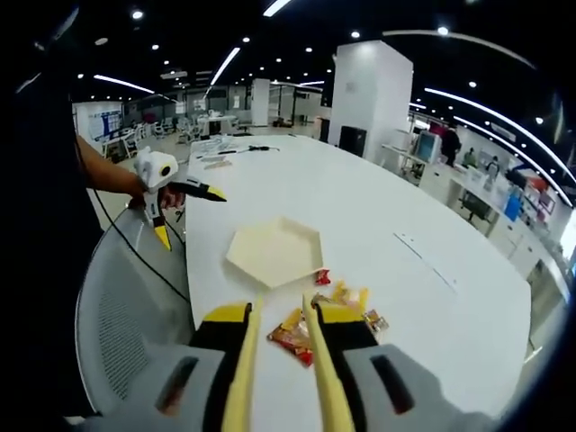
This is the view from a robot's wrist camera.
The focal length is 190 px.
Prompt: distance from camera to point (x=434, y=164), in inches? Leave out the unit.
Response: 67.8

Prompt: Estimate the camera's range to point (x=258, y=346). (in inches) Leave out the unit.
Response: 9.8

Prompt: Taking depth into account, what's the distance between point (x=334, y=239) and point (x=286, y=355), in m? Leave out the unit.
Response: 0.318

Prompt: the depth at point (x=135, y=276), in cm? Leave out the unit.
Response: 24.4

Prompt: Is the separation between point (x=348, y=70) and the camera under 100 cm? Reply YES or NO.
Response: NO

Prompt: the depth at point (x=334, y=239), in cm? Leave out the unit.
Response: 48.4

